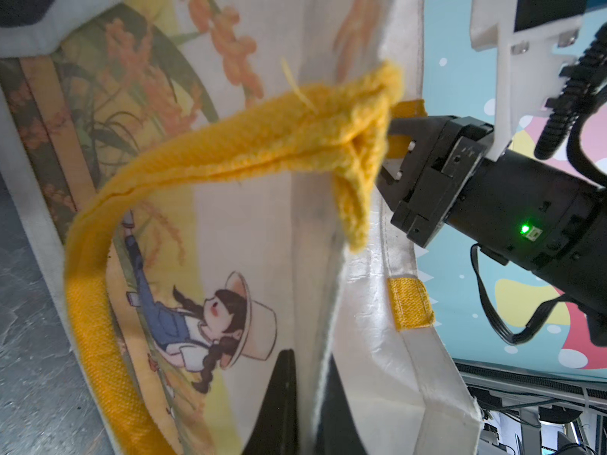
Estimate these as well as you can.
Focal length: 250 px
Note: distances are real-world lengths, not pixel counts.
I'd like to know the distance between the spot at pixel (490, 173) and the spot at pixel (572, 187).
37 millimetres.
I'd like to know the distance between the spot at pixel (381, 301) and the spot at pixel (428, 217).
95 millimetres.
I'd like to know the distance between the spot at pixel (563, 218) and the spot at pixel (99, 433).
324 millimetres.
How far back from the lens is the spot at pixel (563, 218)?
131 millimetres.
Say the depth of the spot at pixel (490, 173).
144 millimetres.
The spot at pixel (381, 301) — depth?
222 millimetres.
What distance is the spot at pixel (572, 187) from the camera at?
132 millimetres.
So how much further back is the spot at pixel (491, 397) than the spot at pixel (428, 217), then?
415 millimetres.
